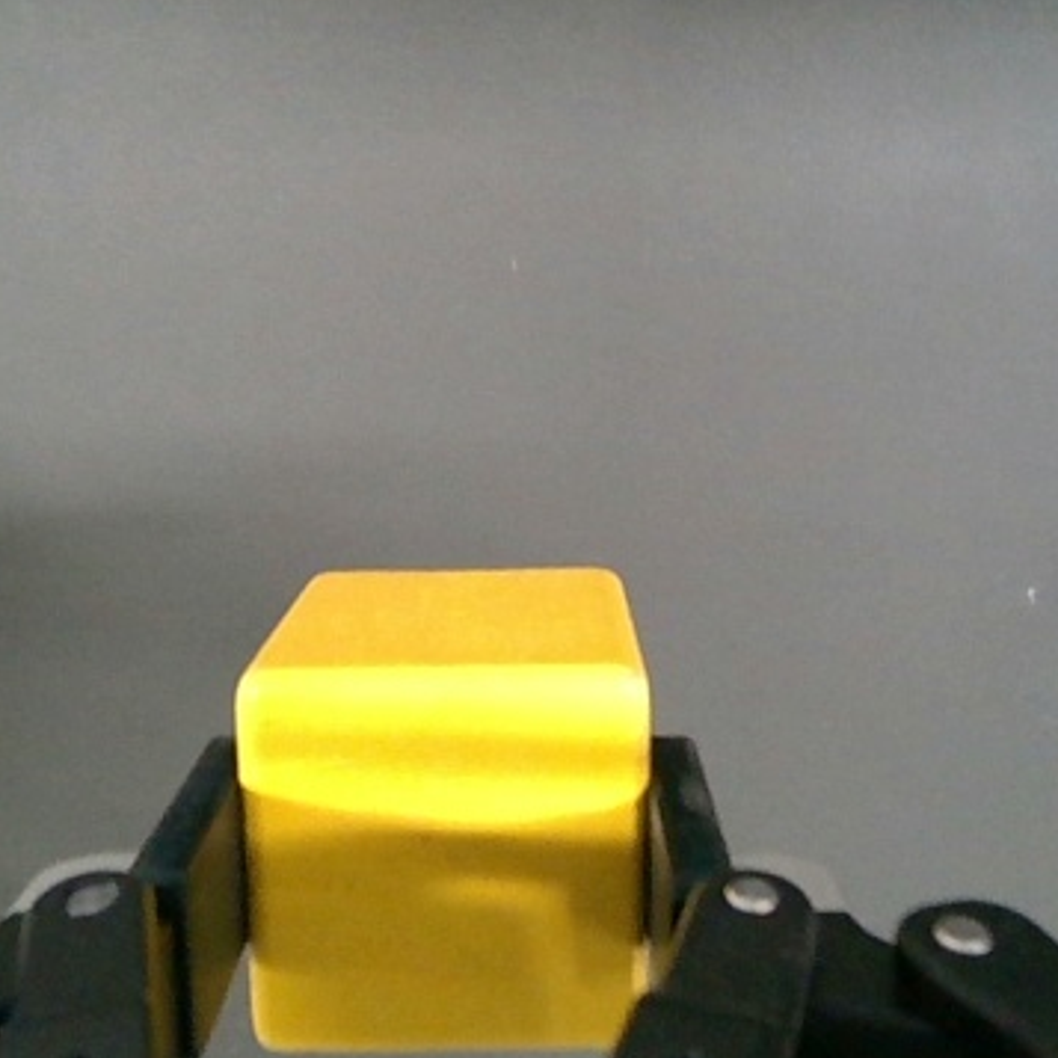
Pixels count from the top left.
(1) How wide should I open the fingers to get around the block @ (443,804)? (Unit: centimeters) Tell me briefly.
Solution: Best guess: 5.0 centimeters.
(2) depth from camera for the block @ (443,804)
(Unit: centimeters) Answer in a sentence.
Solution: I'd say 14.0 centimeters.
